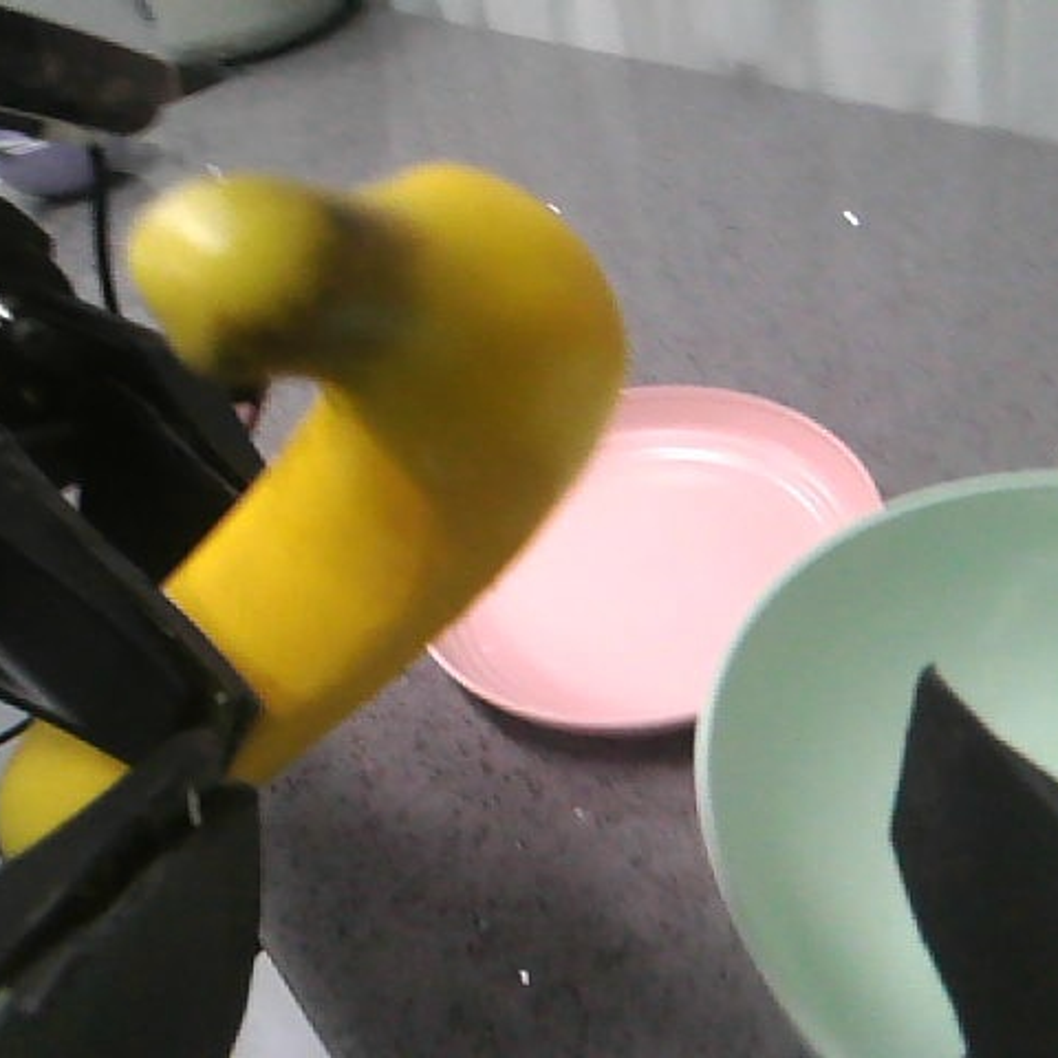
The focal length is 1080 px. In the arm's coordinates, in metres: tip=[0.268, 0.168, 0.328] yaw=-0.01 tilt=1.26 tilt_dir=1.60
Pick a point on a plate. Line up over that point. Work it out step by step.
Plate: pixel (708, 486)
Where the gripper would land: below the image
Error right in the image: about 0.036 m
Error up in the image: about 0.316 m
Image right, in the arm's axes = (cos(yaw), sin(yaw)) = (cos(-0.01), sin(-0.01)) = (1.000, -0.010)
Image up, in the arm's axes = (-sin(yaw), cos(yaw)) = (0.010, 1.000)
Move = error right * image right + error up * image up = 0.036 * (1.000, -0.010) + 0.316 * (0.010, 1.000) = (0.039, 0.316) m
New position = tip + move = (0.268, 0.168) + (0.039, 0.316) = (0.307, 0.484) m
Distance to move = sqrt(0.039^2 + 0.316^2) = 0.318 m
Lined up before moving (within 0.02 m)? 0.318 >= 0.02, so no
